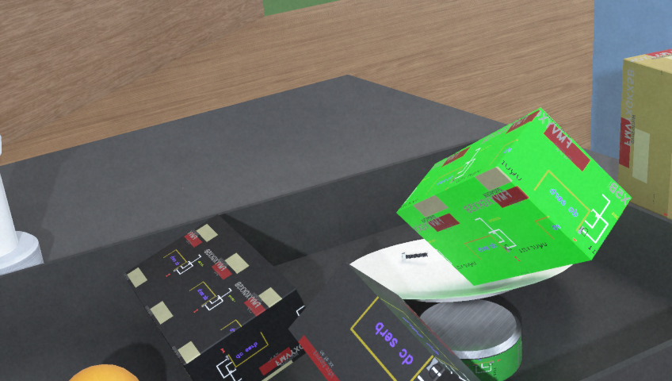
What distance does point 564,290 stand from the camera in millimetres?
765

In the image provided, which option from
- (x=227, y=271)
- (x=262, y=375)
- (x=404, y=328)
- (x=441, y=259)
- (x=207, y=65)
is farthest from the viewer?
(x=207, y=65)

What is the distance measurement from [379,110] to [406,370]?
816 mm

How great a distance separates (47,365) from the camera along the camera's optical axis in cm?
72.9

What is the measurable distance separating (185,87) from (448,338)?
11.486 ft

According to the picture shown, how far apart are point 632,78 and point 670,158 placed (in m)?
0.08

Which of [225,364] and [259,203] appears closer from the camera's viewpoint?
[225,364]

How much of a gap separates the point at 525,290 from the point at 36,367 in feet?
1.44

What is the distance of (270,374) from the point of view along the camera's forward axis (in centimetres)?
65.4

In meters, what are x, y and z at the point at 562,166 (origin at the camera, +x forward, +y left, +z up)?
(0.577, -0.155, 0.017)

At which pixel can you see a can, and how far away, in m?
(479, 336), 0.649 m

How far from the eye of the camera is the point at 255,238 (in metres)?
0.84

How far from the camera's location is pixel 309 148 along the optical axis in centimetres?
118.1

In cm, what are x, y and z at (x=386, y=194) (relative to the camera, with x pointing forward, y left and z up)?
(89.9, -5.4, -0.4)

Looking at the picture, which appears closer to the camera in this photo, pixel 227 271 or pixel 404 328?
pixel 404 328

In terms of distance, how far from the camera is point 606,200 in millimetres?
584

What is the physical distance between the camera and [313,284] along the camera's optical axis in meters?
0.82

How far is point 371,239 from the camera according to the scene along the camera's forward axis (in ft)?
2.94
